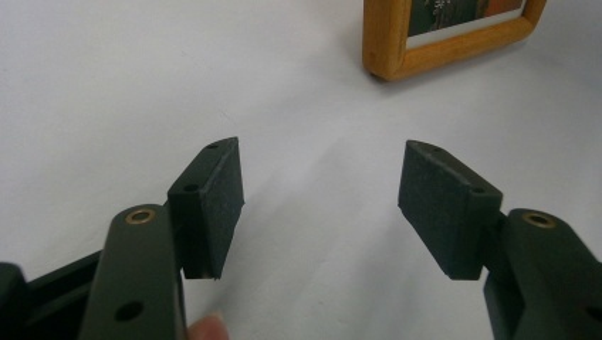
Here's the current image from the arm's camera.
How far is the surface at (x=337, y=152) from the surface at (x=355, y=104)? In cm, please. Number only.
3.3

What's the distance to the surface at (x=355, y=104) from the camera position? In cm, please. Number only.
16.0

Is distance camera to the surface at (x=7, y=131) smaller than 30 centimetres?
Yes.

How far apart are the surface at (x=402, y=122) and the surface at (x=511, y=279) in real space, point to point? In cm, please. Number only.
10.7

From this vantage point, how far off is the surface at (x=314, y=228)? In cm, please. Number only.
12.5

